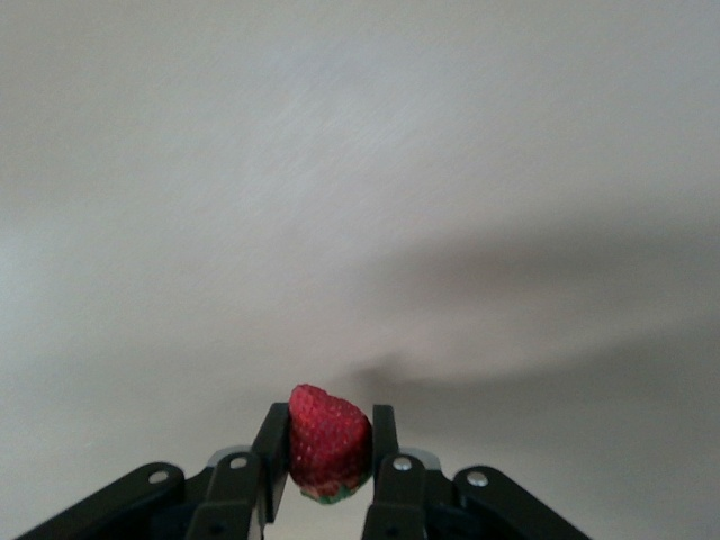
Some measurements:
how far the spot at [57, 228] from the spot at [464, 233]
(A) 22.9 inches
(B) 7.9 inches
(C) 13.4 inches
B
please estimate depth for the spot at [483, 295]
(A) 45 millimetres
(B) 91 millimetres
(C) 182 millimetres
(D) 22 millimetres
C
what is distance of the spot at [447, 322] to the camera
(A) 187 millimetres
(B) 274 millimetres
A
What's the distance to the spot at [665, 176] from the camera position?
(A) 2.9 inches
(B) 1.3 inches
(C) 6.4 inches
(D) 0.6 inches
C
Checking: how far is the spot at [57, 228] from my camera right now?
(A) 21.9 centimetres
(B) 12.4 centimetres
A
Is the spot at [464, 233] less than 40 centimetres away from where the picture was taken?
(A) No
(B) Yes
B
